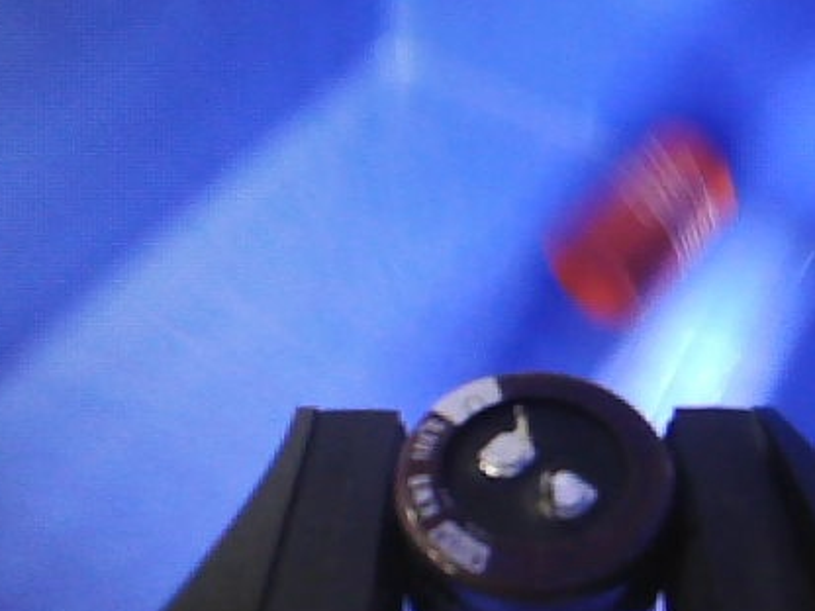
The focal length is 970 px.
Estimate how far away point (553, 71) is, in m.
0.435
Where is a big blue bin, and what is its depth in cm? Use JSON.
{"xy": [275, 57], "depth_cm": 40.2}
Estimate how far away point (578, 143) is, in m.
0.444
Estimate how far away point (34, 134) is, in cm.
29.9
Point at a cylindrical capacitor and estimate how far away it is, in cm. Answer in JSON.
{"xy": [531, 478], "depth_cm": 9.7}
